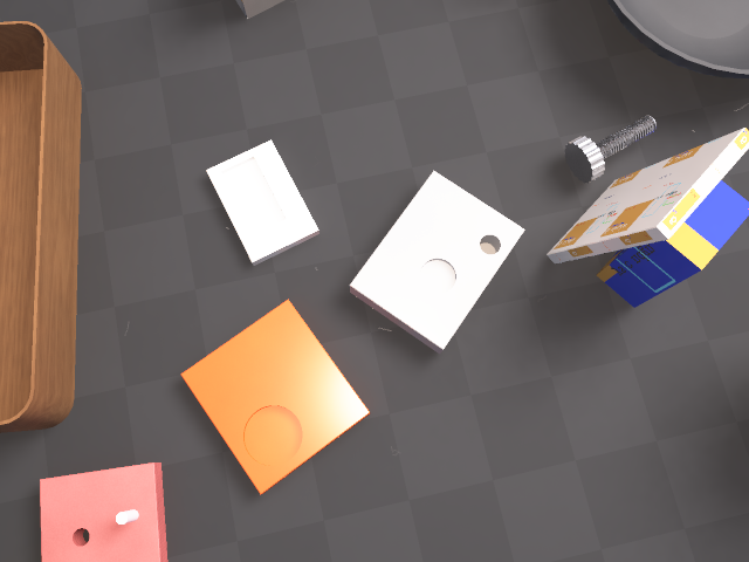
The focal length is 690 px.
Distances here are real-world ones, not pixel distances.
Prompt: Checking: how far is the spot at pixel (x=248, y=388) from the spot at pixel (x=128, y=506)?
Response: Approx. 0.091 metres.

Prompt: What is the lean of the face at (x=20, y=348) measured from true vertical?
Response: Approx. 90°.

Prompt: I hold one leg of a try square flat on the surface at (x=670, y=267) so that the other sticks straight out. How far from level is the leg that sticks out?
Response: Approx. 0°.

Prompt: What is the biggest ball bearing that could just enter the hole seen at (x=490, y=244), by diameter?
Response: Approx. 0.013 metres.

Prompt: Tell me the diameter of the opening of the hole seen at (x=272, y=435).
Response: Approx. 0.034 metres.

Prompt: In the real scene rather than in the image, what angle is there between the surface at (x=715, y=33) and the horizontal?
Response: Approx. 1°.

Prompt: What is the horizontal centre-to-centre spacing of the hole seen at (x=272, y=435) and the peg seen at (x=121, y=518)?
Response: Approx. 0.087 metres.

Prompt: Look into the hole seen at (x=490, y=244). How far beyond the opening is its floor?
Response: Approx. 0.017 metres.

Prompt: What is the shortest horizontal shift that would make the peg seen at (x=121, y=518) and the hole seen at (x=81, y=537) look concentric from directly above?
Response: Approx. 0.030 metres.

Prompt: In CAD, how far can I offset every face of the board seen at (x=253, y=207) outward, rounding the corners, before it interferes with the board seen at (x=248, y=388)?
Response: Approx. 0.032 metres.

